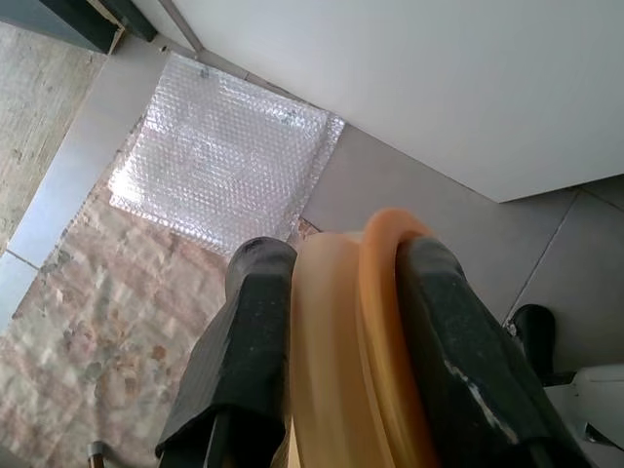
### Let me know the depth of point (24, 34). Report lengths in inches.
Estimated at 30 in.

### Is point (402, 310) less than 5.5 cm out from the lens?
no

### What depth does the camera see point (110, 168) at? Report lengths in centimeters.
Approximately 69 cm.

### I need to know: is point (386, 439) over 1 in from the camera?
yes

